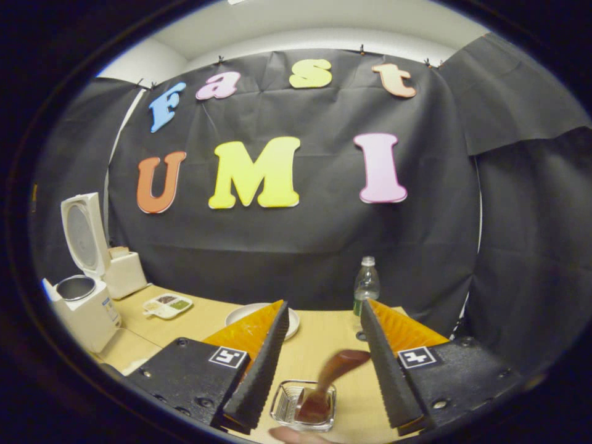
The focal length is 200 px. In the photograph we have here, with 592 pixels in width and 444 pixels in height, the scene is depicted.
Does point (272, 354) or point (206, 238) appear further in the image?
point (206, 238)

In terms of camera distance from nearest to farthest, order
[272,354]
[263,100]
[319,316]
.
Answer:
[272,354], [319,316], [263,100]

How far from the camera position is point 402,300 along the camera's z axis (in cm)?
62.8

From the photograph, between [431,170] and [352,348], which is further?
[431,170]

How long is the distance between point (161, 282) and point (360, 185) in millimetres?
935

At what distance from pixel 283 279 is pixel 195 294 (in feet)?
1.339

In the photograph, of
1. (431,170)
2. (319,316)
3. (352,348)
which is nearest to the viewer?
(352,348)

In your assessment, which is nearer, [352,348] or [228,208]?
[352,348]

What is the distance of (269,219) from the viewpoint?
70.7 centimetres

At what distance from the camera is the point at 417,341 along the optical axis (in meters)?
0.072

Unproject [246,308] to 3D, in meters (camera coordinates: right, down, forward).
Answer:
(-0.158, 0.291, 0.534)

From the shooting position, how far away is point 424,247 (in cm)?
61.3

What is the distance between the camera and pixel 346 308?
26.11 inches

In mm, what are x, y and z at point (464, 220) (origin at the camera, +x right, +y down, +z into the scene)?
(649, -10, 571)

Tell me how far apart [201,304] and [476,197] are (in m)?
1.140

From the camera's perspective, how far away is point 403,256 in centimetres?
62.9

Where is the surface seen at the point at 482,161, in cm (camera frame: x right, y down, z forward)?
(74.2, -29.5, 49.9)

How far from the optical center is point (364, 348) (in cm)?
34.1

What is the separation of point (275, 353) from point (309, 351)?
35.8 centimetres

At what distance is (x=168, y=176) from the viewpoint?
0.711 metres

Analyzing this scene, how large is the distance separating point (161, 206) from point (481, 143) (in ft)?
4.536

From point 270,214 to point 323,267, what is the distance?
284mm

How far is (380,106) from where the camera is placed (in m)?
0.649
